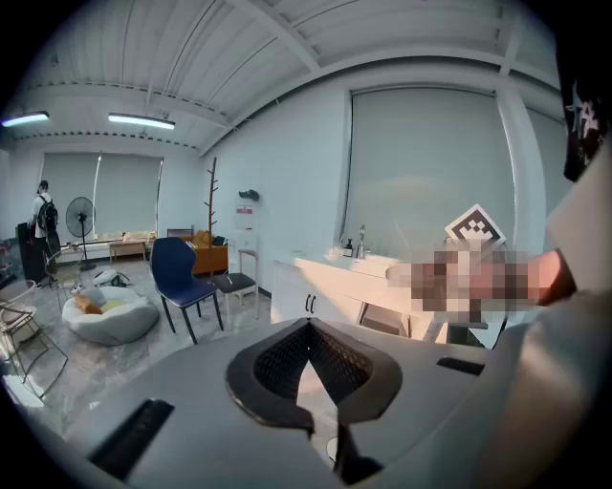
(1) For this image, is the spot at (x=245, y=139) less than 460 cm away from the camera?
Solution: yes
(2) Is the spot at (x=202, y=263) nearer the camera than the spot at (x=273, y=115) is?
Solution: no
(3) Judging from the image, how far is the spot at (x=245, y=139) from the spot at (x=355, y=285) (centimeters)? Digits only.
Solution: 276.8
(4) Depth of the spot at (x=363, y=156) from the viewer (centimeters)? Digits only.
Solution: 118.1
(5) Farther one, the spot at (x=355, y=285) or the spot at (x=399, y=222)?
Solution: spot at (x=399, y=222)
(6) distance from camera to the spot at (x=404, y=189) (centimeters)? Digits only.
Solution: 102.0
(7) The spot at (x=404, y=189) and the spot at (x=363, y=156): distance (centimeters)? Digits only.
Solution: 49.2
